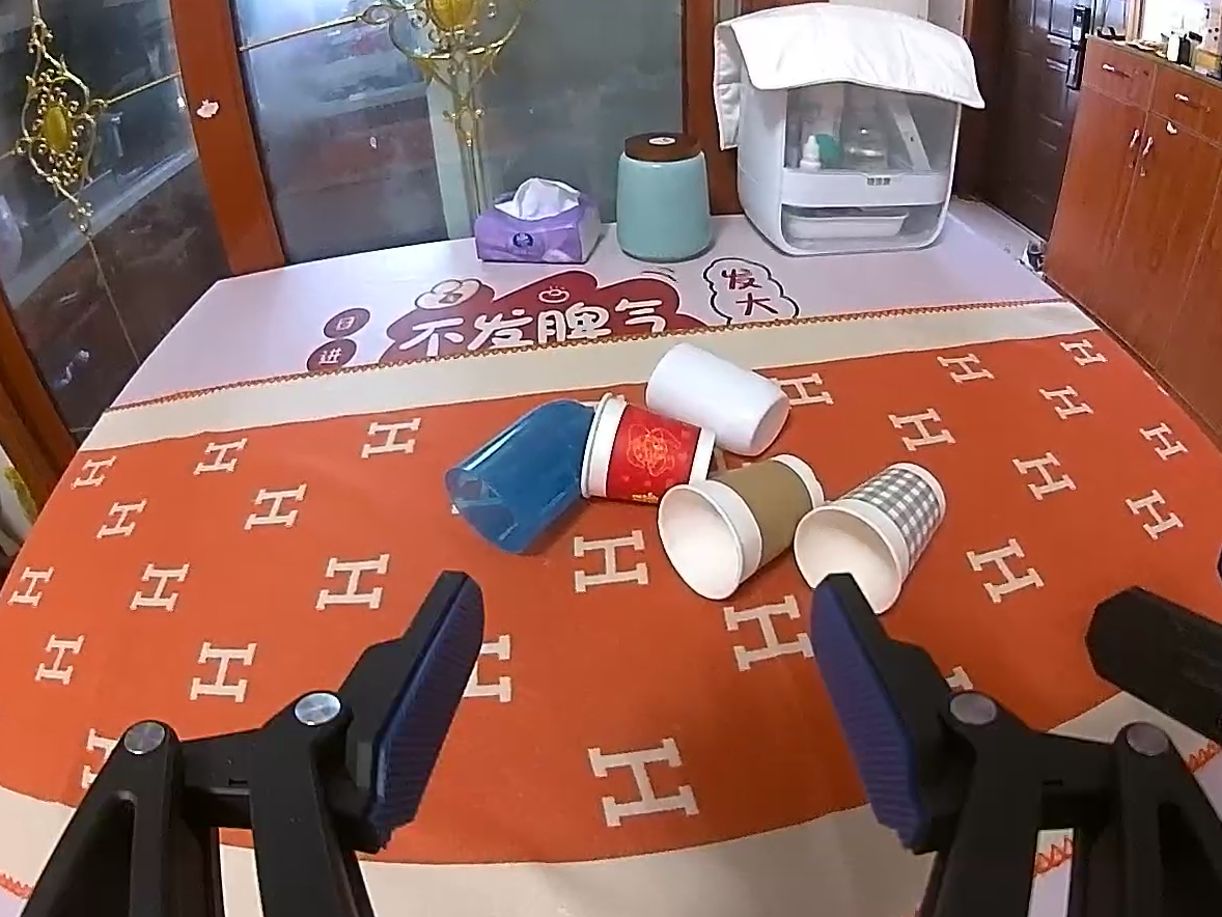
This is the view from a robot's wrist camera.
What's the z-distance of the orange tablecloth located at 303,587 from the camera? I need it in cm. Roughly 37.3 cm.
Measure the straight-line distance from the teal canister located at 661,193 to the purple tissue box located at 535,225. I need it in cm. approx 15.4 cm
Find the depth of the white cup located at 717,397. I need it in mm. Depth: 451 mm.
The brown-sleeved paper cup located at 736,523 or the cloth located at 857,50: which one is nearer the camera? The brown-sleeved paper cup sits closer.
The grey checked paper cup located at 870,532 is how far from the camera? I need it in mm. Depth: 332 mm.
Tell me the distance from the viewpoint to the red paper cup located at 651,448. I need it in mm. Depth: 402 mm.
